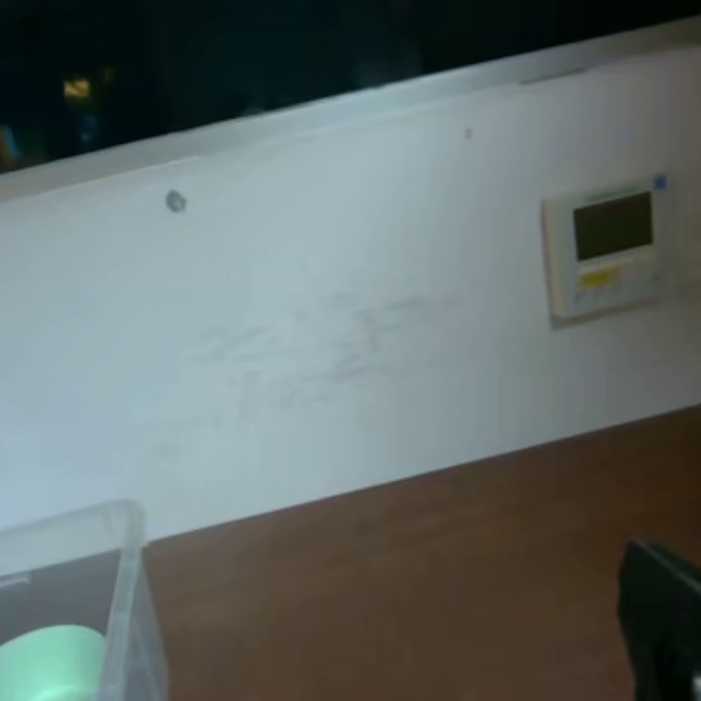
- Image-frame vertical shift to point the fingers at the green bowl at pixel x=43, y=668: down
